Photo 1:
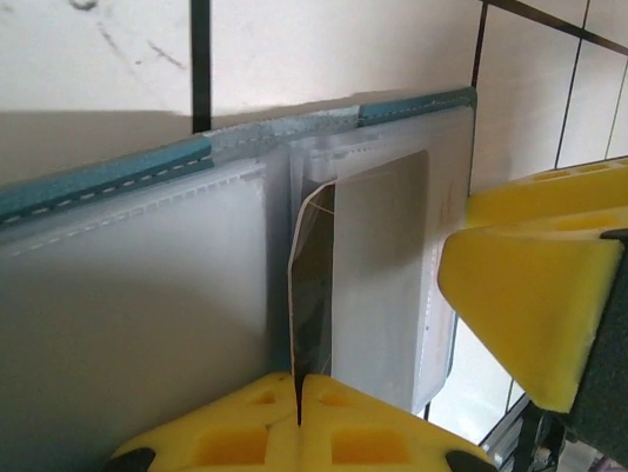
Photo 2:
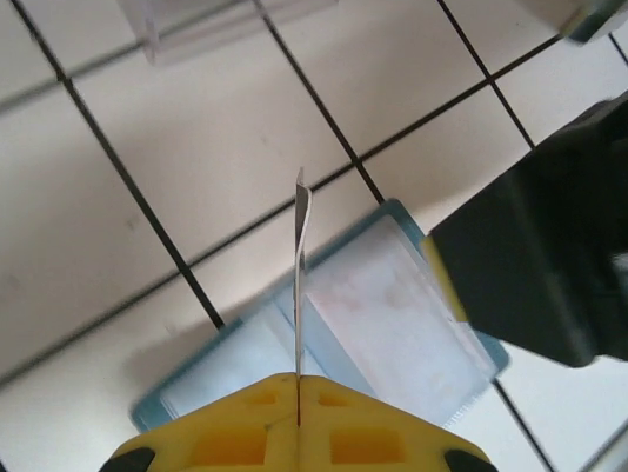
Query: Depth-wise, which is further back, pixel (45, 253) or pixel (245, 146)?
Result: pixel (245, 146)
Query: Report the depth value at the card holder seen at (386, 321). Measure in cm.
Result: approx. 22.3 cm
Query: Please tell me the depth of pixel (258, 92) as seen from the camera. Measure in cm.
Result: approx. 22.5 cm
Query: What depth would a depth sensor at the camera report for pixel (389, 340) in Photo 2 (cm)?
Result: approx. 22.2 cm
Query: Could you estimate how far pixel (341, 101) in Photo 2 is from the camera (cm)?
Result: approx. 23.8 cm
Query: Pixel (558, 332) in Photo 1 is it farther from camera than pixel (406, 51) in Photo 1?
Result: no
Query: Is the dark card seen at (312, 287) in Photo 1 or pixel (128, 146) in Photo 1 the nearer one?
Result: pixel (128, 146) in Photo 1
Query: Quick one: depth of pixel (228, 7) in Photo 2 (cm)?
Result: approx. 22.5 cm
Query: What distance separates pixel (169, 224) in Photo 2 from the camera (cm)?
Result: approx. 20.5 cm
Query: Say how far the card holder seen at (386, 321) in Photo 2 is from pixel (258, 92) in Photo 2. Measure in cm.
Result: approx. 12.7 cm
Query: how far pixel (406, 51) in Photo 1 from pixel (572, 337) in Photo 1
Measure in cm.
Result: approx. 7.4 cm
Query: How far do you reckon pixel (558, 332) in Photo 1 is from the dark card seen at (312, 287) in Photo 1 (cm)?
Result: approx. 4.6 cm
